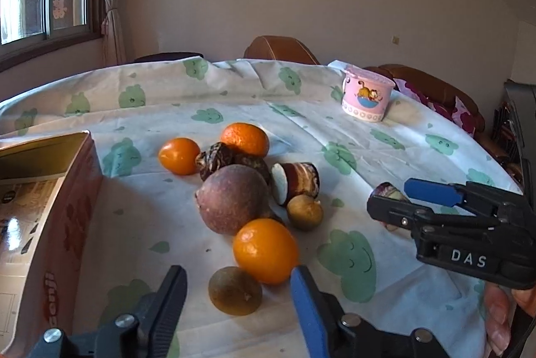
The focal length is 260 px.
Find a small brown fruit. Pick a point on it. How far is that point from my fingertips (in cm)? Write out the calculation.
Where the fingertips would meet: at (238, 273), depth ≈ 13.1 cm
Small brown fruit: at (235, 291), depth ≈ 12.3 cm
Ahead = object depth - fingertip depth = 12.3 - 13.1 = -0.8 cm
Right of the fingertips ≈ -0.2 cm
Down from the fingertips ≈ 0.7 cm
Total distance = √(ahead² + right² + down²) = √((-0.8)² + (-0.2)² + 0.7²) = 1.1 cm
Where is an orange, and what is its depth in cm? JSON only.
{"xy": [265, 251], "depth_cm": 13.5}
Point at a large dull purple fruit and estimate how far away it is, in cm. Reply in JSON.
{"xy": [230, 198], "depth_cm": 15.2}
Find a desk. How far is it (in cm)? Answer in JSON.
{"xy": [391, 155], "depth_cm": 30.8}
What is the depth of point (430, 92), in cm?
200.2
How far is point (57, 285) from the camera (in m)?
0.11
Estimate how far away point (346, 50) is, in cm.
210.8
